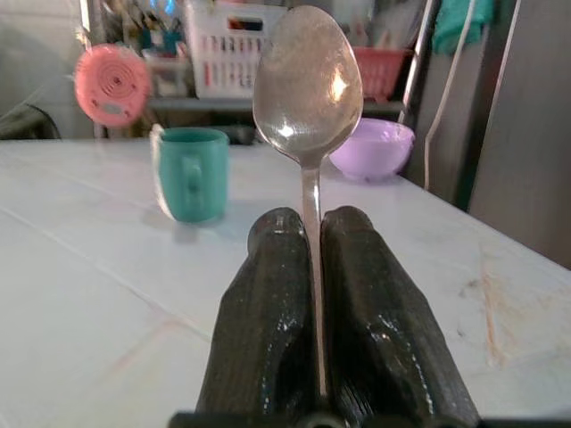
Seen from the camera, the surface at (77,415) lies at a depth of 7.4 inches.
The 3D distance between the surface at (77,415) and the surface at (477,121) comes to 33.6 inches.
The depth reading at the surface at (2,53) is 32.9 inches.
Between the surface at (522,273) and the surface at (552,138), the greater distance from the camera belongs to the surface at (552,138).
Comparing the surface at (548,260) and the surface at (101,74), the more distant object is the surface at (101,74).
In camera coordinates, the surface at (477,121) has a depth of 30.8 inches.
